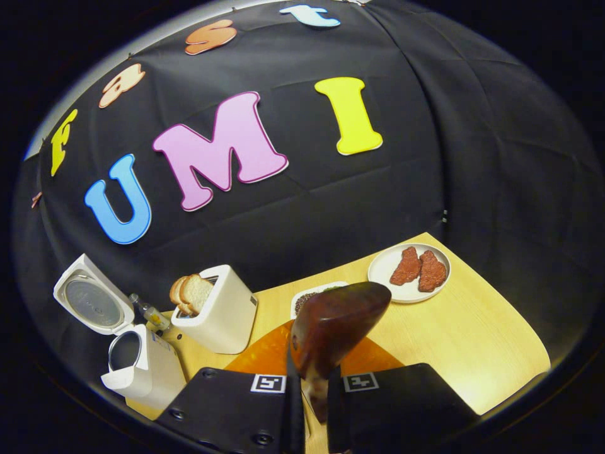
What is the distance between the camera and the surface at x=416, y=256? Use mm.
About 442 mm from the camera.
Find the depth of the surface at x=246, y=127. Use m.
About 0.499 m.
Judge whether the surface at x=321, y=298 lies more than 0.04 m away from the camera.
Yes
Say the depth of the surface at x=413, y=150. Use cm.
The depth is 58.9 cm.
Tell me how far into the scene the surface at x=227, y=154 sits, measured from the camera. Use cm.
I'd estimate 52.1 cm.
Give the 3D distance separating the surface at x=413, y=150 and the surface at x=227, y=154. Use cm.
Around 61.2 cm.
